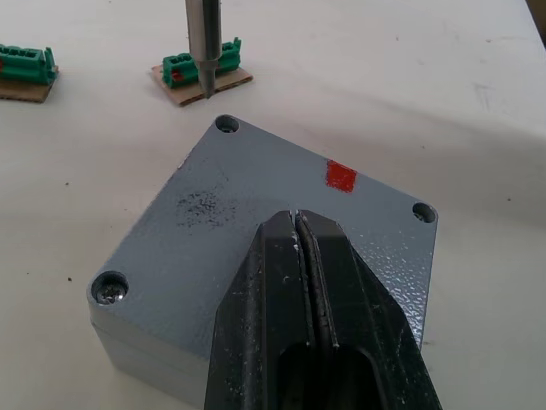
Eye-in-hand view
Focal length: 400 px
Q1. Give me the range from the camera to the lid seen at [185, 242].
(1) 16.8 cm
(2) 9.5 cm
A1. 2

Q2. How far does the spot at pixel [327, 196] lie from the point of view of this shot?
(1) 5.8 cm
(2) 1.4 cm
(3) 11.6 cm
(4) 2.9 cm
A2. 3

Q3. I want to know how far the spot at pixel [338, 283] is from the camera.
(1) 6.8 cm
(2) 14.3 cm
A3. 1

